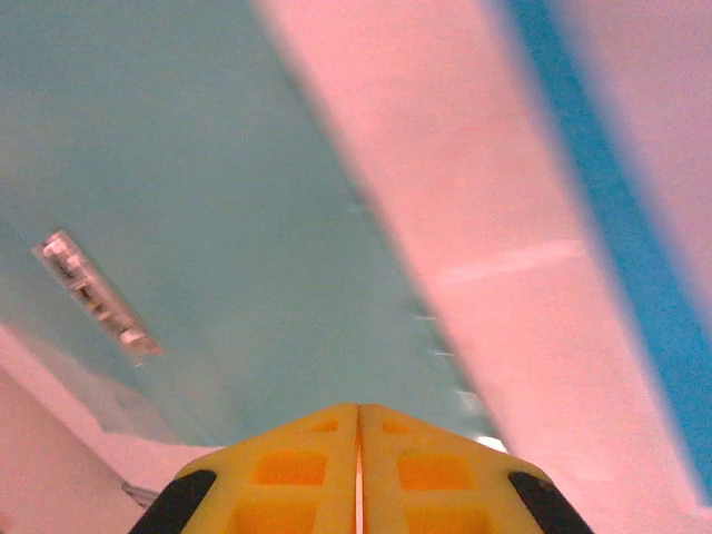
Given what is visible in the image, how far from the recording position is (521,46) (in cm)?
9.7

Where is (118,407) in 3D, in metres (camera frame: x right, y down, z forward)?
(-0.231, 0.138, 0.426)

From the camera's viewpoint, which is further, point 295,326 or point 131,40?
point 295,326

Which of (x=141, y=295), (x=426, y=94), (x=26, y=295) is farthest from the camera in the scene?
(x=26, y=295)

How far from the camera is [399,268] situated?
0.152m

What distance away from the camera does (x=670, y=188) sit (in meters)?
0.100

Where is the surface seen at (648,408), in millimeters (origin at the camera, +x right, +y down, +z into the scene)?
(95, 46, 140)

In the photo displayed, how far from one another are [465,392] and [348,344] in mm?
53

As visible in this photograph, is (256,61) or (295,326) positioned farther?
(295,326)

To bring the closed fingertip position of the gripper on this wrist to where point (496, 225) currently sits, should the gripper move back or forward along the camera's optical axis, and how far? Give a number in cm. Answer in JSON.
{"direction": "forward", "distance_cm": 3.1}

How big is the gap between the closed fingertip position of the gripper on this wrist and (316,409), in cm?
15.6

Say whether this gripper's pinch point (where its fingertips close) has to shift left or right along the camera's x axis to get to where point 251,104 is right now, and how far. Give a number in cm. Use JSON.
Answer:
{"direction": "left", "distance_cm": 3.4}

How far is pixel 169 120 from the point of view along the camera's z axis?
16.1 cm

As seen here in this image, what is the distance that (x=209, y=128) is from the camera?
0.509 feet

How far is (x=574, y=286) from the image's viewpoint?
125 millimetres

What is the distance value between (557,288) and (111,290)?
0.256m

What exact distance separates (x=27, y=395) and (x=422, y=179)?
73.6 centimetres

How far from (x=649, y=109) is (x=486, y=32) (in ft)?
0.128

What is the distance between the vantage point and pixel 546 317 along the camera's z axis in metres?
0.136

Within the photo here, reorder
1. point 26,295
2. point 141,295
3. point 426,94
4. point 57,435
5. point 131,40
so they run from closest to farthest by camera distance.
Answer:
point 426,94 < point 131,40 < point 141,295 < point 26,295 < point 57,435

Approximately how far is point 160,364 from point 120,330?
0.036m

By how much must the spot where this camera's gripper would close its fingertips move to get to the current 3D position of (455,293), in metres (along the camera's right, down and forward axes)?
(0.033, -0.025, 0.053)

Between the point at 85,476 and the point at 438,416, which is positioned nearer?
the point at 438,416

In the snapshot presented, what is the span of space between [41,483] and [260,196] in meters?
0.708

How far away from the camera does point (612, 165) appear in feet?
0.337

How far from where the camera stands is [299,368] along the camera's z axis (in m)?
0.223

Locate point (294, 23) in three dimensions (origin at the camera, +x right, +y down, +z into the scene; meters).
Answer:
(-0.016, -0.066, 0.118)
